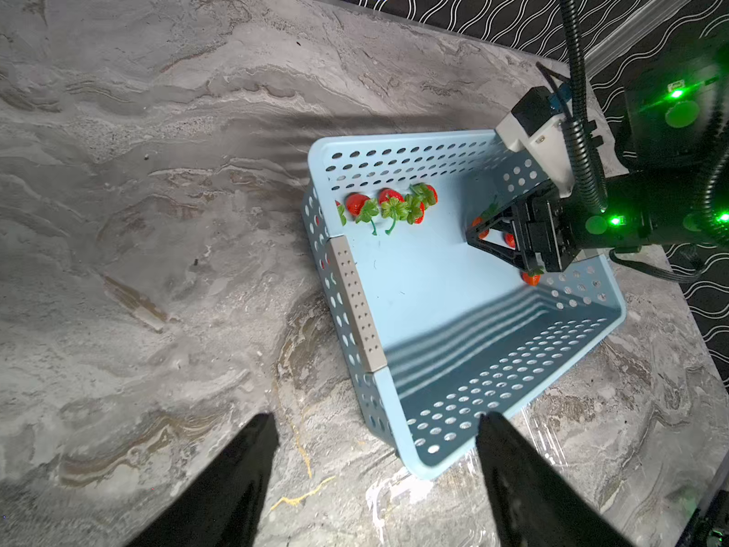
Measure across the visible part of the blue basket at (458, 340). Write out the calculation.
Real span ≈ 23.3 cm
Opposite edges: (340, 137), (528, 402)
Span in pixels = √((528 − 340)² + (402 − 137)²) = 325 px
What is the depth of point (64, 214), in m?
0.20
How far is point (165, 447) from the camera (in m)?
0.19
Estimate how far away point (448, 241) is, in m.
0.35
